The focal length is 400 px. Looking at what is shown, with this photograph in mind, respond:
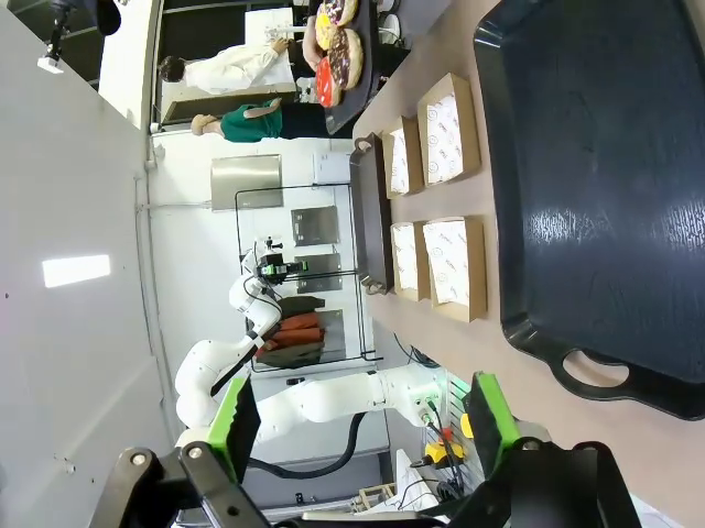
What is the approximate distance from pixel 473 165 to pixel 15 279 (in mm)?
2453

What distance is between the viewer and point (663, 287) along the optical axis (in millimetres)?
241

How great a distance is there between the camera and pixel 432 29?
1.883 ft

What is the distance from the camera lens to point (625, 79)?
242mm

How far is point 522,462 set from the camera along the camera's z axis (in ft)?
0.289

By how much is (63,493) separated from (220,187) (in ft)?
10.989

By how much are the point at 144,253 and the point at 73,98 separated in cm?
180.5

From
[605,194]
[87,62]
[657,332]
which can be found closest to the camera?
[657,332]

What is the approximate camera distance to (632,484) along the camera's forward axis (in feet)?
0.864

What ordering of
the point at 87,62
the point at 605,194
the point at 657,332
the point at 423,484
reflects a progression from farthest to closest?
the point at 87,62 → the point at 423,484 → the point at 605,194 → the point at 657,332

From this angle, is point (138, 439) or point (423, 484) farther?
point (138, 439)

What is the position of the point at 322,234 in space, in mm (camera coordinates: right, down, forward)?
(-354, -428, 4414)

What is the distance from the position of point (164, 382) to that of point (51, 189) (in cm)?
241.3

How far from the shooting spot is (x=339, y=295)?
4406 millimetres

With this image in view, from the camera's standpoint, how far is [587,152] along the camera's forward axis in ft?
1.003

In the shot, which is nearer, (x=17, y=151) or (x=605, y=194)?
(x=605, y=194)

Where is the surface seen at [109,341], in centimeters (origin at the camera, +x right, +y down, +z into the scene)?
(-200.7, 56.0, 283.6)

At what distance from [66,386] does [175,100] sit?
11.704 feet

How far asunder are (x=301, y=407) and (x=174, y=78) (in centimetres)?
230.3

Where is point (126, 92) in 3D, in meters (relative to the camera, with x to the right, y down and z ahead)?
(-2.506, -1.987, 3.592)

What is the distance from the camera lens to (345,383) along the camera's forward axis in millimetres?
1041

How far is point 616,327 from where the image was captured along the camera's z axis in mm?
295

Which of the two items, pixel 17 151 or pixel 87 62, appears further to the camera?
pixel 87 62
